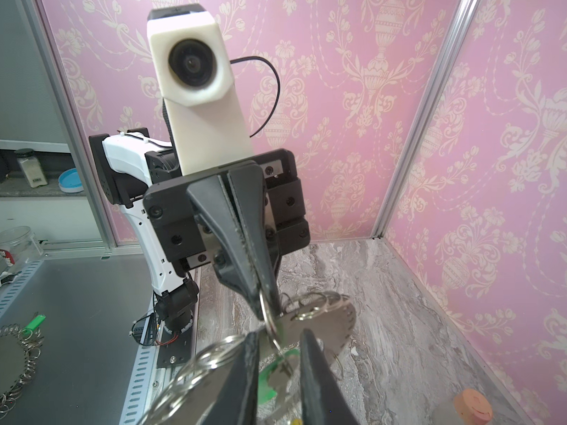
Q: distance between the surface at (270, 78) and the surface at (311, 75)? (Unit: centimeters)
12 centimeters
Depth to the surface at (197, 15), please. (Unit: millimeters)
111 millimeters
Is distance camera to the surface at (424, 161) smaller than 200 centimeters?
Yep
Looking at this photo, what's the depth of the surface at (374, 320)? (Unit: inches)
27 inches
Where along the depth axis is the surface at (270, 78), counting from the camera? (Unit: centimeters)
65 centimeters
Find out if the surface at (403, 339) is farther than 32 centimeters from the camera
Yep
